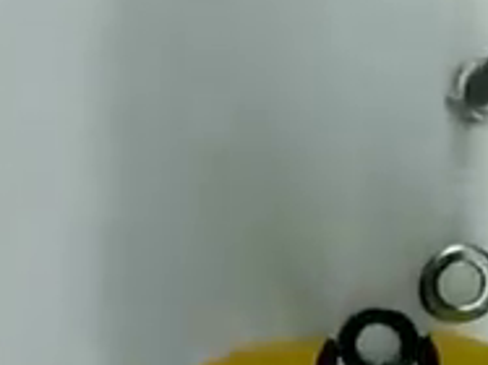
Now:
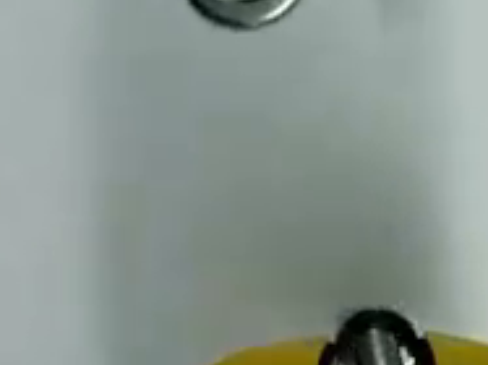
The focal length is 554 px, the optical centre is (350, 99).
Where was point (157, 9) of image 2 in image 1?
out of view
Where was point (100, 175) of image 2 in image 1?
out of view
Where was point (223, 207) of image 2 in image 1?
out of view
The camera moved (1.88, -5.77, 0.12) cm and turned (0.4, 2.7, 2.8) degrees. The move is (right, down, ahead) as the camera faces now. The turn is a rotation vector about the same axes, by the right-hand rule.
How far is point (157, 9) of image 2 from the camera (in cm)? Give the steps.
In image 1: out of view, so can't triangulate
Depth by eye ≈ 14.7 cm
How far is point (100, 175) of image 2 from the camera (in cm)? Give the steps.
In image 1: out of view, so can't triangulate
Depth by eye ≈ 13.9 cm
